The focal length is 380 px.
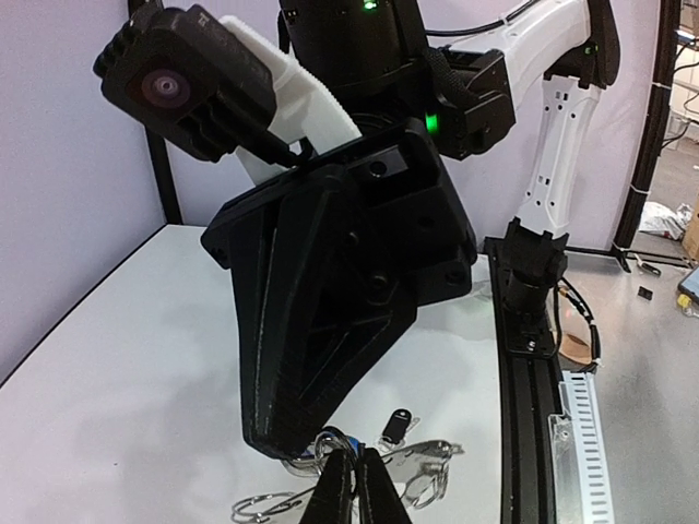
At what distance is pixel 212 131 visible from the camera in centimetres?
11.0

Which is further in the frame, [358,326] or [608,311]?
[608,311]

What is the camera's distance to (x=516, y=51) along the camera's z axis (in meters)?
0.23

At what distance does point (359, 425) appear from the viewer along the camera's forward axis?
384 millimetres

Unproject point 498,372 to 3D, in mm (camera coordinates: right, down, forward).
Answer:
(199, 138, 429)

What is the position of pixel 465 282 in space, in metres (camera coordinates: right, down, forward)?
(0.048, 0.007, 0.137)

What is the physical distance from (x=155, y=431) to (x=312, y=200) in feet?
1.31

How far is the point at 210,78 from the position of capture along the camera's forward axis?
0.305ft

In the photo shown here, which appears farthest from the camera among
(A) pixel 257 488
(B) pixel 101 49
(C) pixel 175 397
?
(B) pixel 101 49

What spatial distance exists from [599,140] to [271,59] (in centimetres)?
67.1

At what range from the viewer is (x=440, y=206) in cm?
12.7

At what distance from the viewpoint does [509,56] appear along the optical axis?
0.23 metres

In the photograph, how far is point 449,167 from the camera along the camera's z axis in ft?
2.16

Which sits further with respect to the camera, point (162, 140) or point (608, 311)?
point (162, 140)

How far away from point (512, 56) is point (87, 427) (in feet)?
1.94

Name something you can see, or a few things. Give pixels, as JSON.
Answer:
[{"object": "blue key", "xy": [355, 441]}]

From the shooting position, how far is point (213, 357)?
0.48 meters

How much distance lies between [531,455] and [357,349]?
334 millimetres
